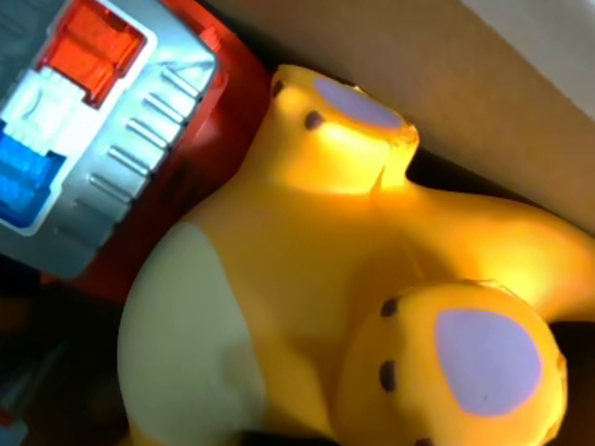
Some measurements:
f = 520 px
* **camera-to-point at (401, 127) distance:** 8.9 cm
* **camera-to-point at (295, 287) distance:** 8.0 cm
* **camera-to-point at (165, 285) distance:** 8.1 cm
* **camera-to-point at (195, 35) distance:** 8.6 cm
